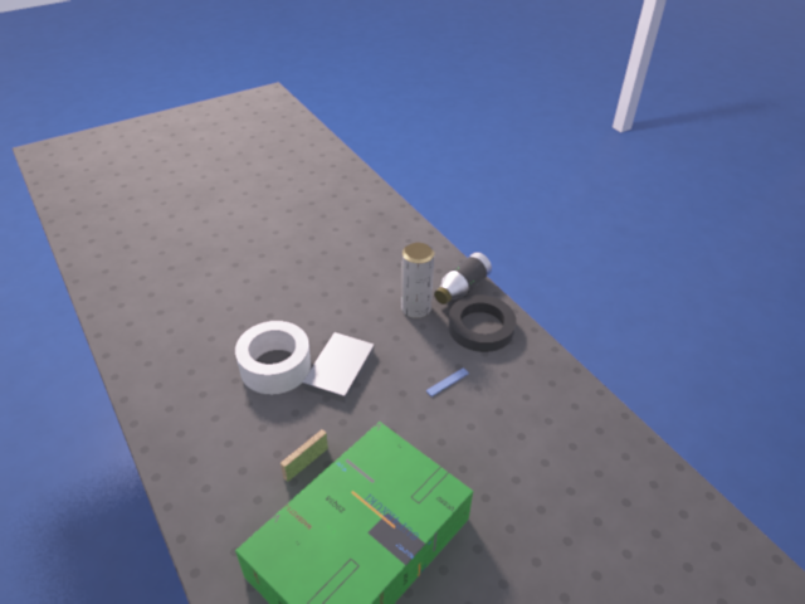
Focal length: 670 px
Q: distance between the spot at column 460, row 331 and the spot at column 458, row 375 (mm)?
82 mm
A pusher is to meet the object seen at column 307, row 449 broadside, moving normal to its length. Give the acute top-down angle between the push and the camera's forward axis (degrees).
47°
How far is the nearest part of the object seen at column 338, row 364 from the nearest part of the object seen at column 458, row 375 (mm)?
109 mm
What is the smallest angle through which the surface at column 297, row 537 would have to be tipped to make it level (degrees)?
0°
